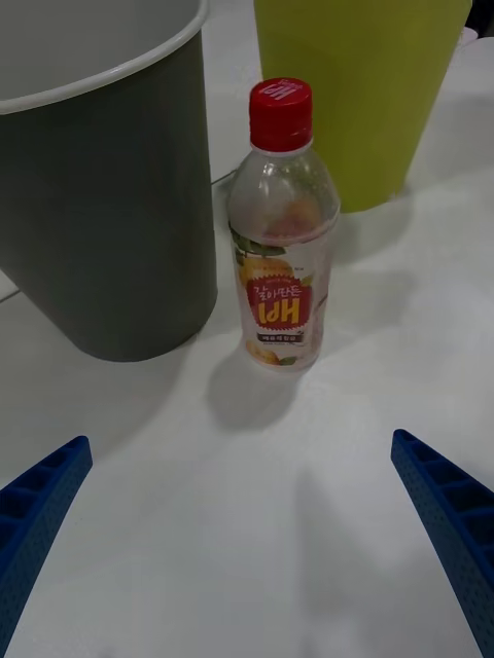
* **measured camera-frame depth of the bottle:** 8.6 in.
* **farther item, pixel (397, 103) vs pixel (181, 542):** Pixel (397, 103).
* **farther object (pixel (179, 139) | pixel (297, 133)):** Pixel (179, 139).
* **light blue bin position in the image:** Not in frame.
